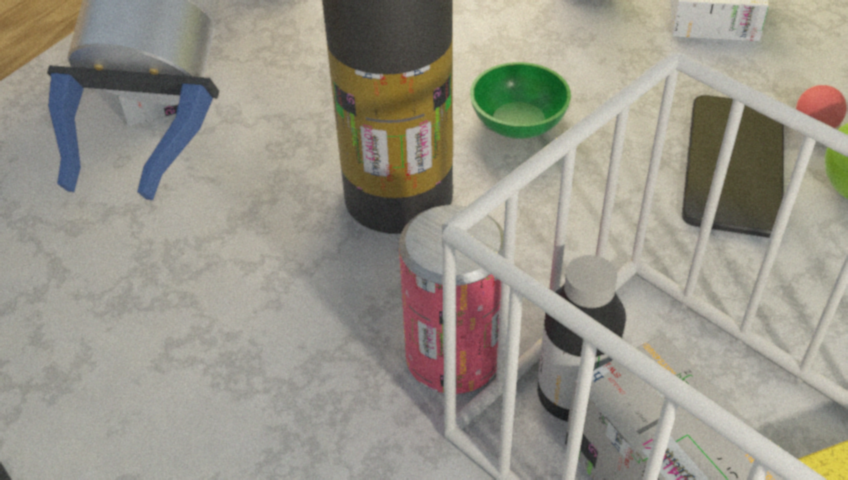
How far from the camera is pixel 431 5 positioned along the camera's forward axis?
645mm

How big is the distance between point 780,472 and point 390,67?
0.367m

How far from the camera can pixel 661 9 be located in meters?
0.981

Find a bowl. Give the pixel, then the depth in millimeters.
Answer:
[520, 99], 884 millimeters

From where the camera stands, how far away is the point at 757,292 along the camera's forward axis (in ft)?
2.184

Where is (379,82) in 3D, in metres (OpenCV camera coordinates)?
(-0.030, -0.106, 0.676)

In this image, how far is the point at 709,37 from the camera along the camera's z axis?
3.100 ft

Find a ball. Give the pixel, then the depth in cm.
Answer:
(823,105), 82.5 cm

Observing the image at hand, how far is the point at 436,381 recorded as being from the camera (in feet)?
2.199

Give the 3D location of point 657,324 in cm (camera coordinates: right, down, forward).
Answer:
(16.6, 6.0, 71.9)

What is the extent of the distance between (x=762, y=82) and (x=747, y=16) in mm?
68

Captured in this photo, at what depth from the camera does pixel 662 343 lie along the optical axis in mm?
618

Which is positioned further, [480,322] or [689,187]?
[689,187]

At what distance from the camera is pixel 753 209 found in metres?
0.783

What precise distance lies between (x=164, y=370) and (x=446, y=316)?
0.241 metres

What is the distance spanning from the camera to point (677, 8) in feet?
3.047

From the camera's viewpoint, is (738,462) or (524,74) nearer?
(738,462)

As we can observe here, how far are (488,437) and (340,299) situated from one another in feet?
0.516
